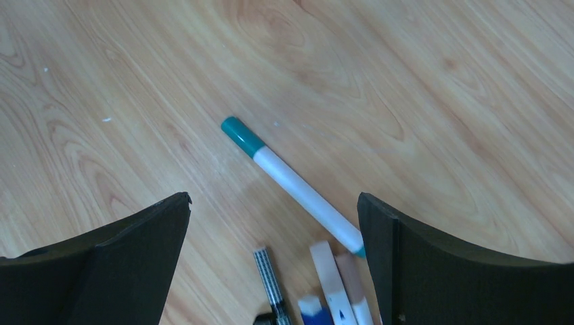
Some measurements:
The hand is nearer to either the white bar seen at <294, 184> or the teal cap seen at <233, 128>, and that one is the white bar.
